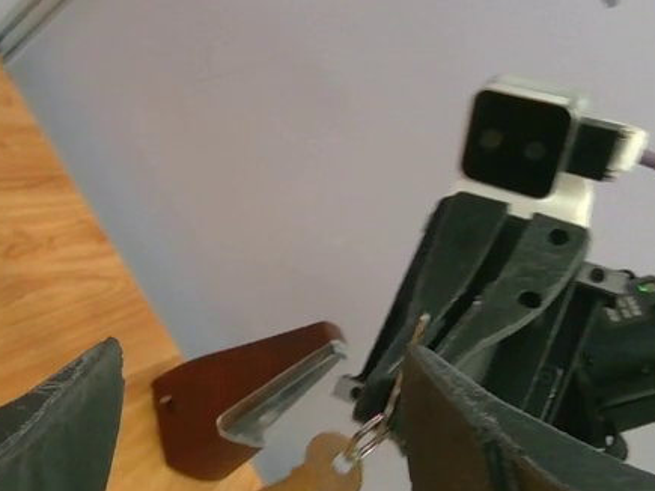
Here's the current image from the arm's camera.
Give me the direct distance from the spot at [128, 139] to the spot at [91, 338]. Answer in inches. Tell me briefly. Just about 11.6 inches.
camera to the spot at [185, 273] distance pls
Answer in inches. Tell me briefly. Close to 31.8 inches.
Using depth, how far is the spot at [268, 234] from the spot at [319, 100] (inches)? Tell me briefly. Straight line: 6.5 inches.
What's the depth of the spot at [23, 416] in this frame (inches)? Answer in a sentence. That's 3.7 inches.
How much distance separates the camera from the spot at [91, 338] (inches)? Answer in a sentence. It's 24.3 inches away.
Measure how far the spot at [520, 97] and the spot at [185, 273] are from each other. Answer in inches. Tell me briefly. Around 23.6 inches.
